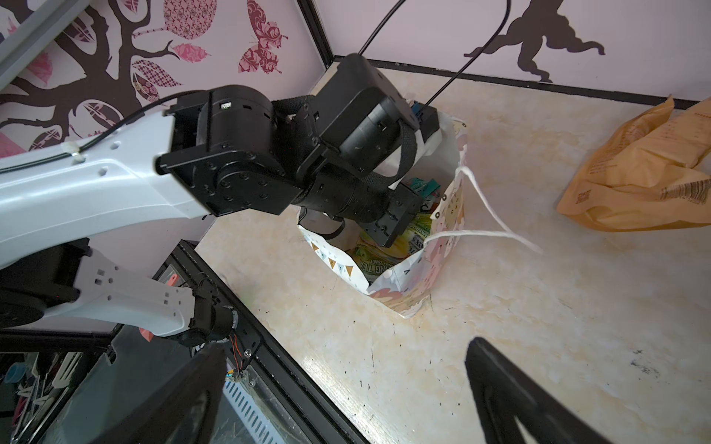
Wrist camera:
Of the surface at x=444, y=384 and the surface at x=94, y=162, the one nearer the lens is the surface at x=94, y=162.
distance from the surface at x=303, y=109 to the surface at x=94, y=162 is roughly 14.8 cm
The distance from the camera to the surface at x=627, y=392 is 31.1 cm.
